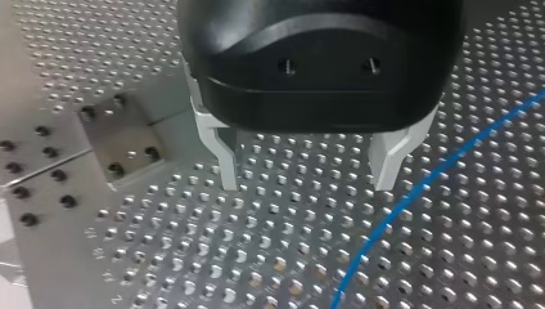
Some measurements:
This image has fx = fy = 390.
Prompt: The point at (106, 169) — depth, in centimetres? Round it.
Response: roughly 32 centimetres

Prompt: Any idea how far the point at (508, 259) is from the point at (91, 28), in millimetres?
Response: roughly 472 millimetres

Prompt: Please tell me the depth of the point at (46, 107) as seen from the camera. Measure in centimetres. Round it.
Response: roughly 37 centimetres

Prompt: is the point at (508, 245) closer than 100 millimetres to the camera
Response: no

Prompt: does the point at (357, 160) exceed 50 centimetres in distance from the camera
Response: no

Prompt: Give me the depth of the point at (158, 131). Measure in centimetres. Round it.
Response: roughly 35 centimetres

